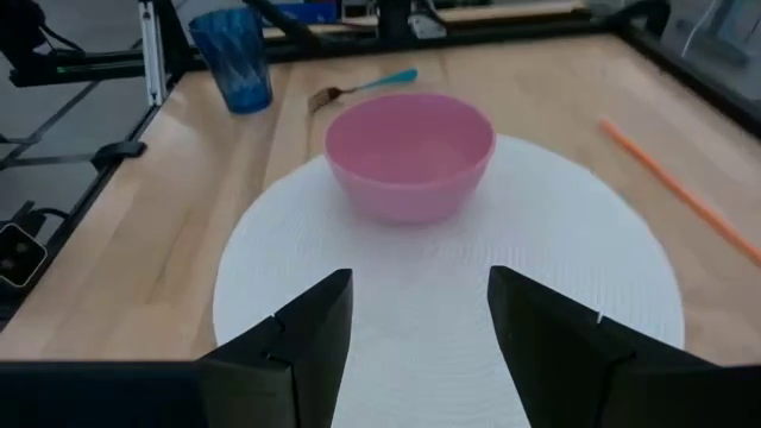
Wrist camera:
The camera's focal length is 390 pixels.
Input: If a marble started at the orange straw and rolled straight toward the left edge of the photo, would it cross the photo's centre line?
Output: yes
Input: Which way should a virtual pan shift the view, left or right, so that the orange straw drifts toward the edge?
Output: left
